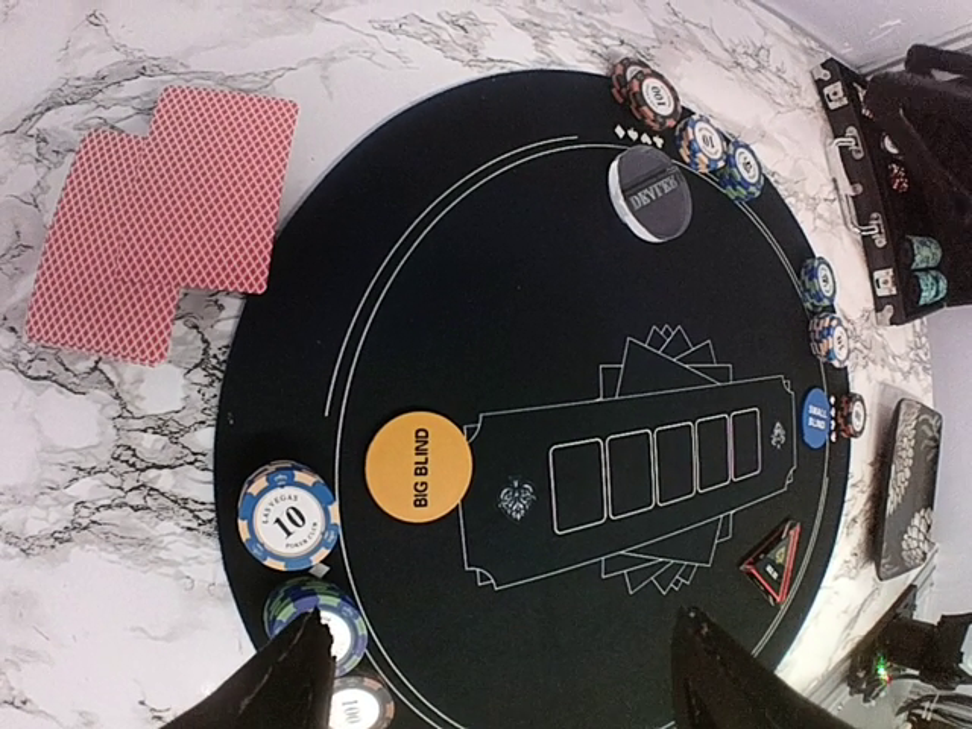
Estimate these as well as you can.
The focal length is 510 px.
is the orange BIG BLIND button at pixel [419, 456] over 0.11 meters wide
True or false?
False
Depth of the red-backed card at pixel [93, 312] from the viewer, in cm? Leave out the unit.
15.3
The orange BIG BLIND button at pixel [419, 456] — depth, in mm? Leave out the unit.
220
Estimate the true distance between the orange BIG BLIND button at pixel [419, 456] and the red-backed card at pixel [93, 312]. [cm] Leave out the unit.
15.0
